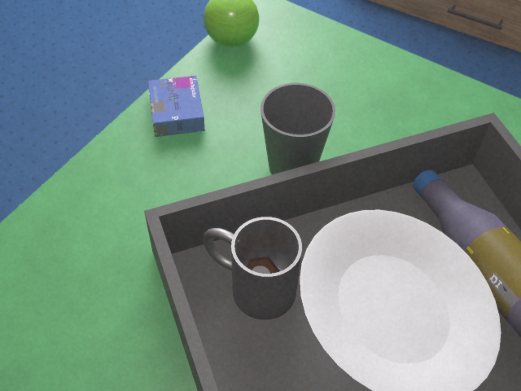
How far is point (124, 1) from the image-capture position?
1.986 meters

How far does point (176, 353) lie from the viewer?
2.088 ft

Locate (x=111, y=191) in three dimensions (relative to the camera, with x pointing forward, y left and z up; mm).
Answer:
(753, 170, 5)

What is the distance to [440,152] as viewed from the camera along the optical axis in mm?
738

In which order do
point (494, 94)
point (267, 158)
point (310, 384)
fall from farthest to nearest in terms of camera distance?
1. point (494, 94)
2. point (267, 158)
3. point (310, 384)

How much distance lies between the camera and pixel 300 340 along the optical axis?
64.4cm

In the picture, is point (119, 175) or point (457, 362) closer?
point (457, 362)

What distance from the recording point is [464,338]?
59.6 cm

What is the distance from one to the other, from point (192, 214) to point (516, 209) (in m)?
0.356

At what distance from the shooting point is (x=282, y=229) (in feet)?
2.072

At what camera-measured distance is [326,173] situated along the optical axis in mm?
689

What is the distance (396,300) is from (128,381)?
262 mm

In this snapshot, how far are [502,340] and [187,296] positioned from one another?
0.315m

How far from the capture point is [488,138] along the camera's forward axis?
2.428 feet

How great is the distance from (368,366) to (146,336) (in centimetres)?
22.3

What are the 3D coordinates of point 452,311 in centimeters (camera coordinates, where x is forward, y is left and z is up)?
(61.6, -17.9, -10.8)

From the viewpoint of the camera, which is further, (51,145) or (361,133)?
(51,145)

